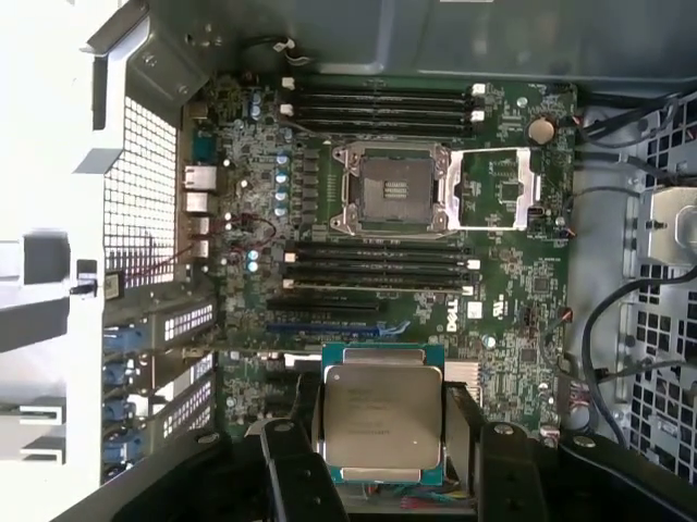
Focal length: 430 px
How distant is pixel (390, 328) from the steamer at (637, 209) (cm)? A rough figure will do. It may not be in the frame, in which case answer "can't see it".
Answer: can't see it
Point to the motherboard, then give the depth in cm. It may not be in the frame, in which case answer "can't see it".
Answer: (512, 306), 35 centimeters
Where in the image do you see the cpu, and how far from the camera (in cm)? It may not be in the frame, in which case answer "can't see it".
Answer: (383, 422), 16 centimeters
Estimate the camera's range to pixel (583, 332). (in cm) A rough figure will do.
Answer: 37
